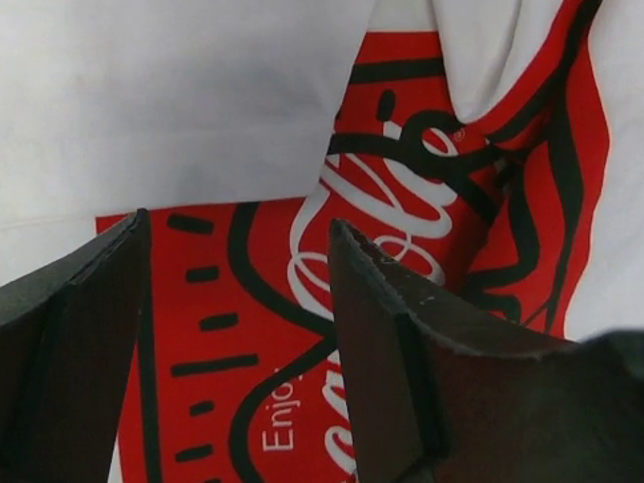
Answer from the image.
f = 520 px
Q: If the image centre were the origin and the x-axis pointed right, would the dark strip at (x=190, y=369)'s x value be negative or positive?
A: negative
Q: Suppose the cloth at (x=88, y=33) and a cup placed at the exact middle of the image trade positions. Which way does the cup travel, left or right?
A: left
